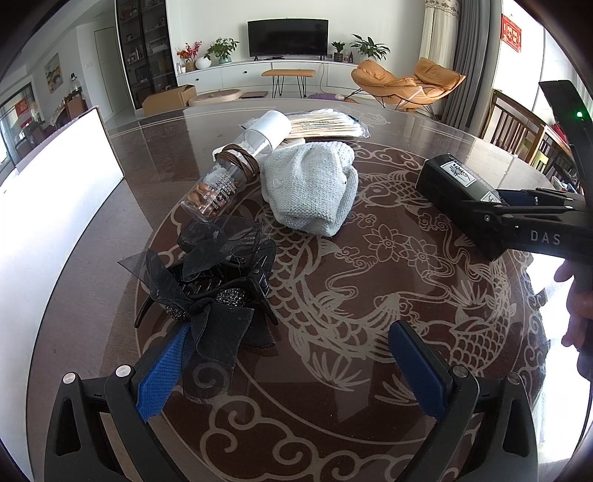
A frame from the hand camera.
Does point (x=463, y=398) lie beyond 10 cm of the camera? Reply YES or NO. Answer: NO
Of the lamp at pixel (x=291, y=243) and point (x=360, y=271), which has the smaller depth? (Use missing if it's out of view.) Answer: missing
how far between the black bow clip at pixel (x=211, y=285) and point (x=471, y=264)
Measure in centimetres. (Use missing if it's out of view.) Answer: 17.6
